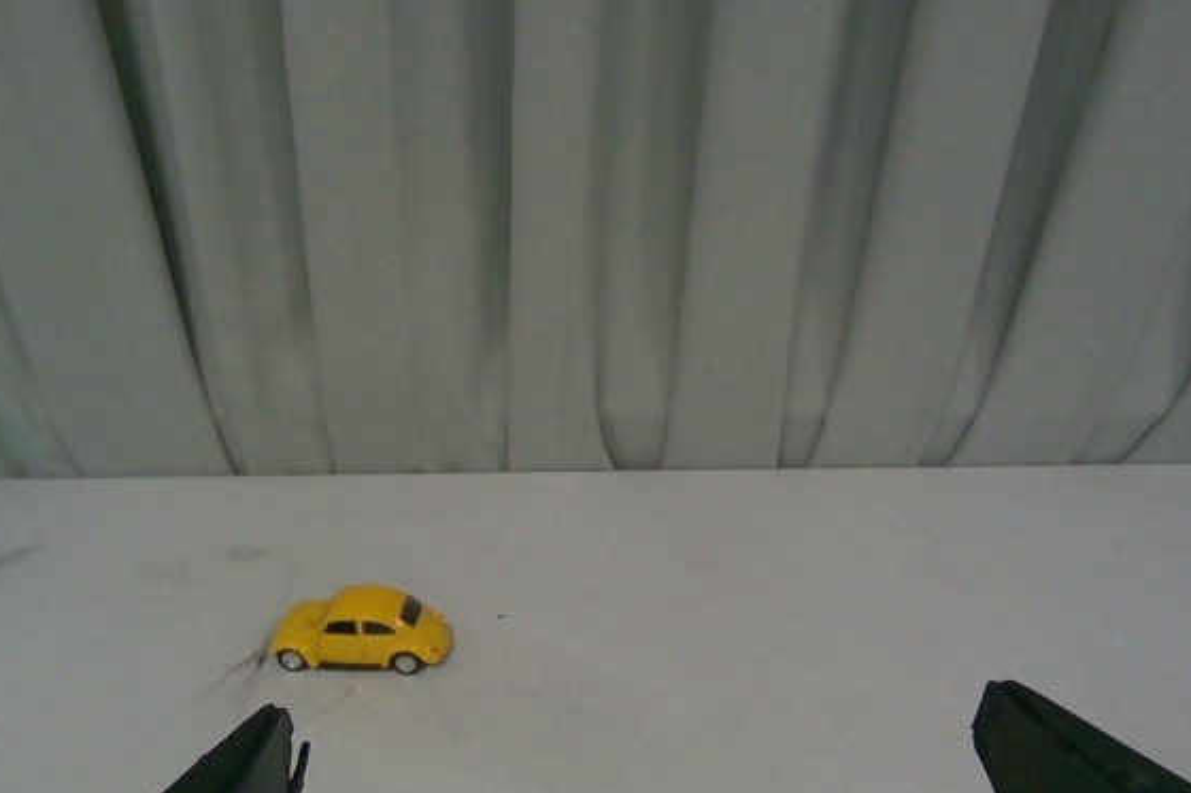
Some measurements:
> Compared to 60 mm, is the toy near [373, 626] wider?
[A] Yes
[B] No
B
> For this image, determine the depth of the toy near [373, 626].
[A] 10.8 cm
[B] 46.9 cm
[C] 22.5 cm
B
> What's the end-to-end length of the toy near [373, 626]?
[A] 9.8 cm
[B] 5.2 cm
A
